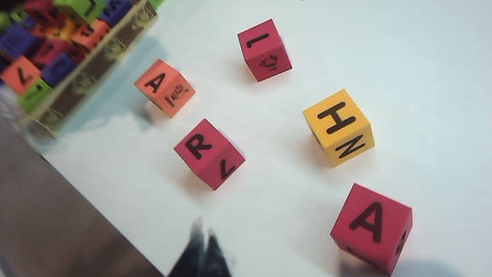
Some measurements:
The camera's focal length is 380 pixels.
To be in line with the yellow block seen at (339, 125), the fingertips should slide 4.0 inches to the right.
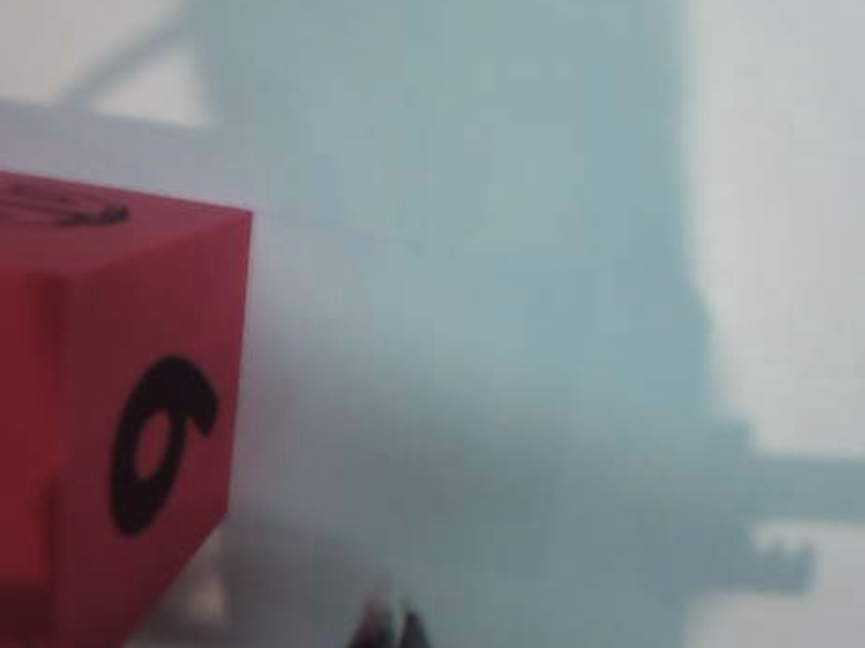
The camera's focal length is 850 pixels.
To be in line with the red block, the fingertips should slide 1.3 inches to the left.
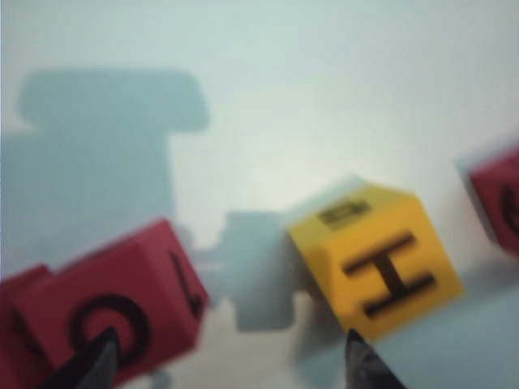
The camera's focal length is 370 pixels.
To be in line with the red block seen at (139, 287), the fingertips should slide 1.5 inches to the left.
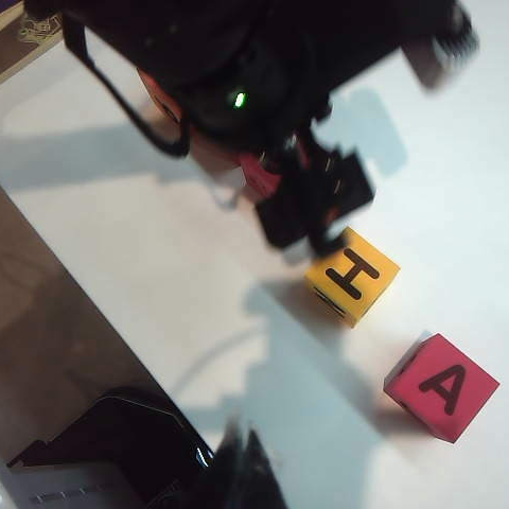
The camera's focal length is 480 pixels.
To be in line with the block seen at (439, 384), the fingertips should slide 4.2 inches to the right.
